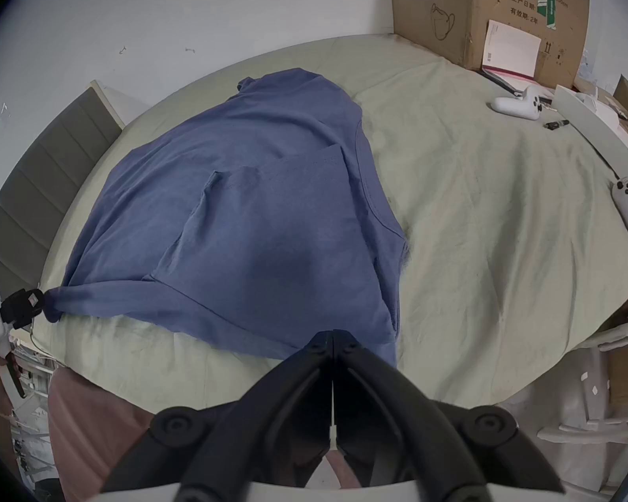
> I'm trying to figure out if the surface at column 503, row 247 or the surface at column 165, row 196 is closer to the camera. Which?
The surface at column 503, row 247
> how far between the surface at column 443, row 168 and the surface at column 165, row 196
~14.6 inches
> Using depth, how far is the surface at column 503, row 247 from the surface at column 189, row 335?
~11.5 inches
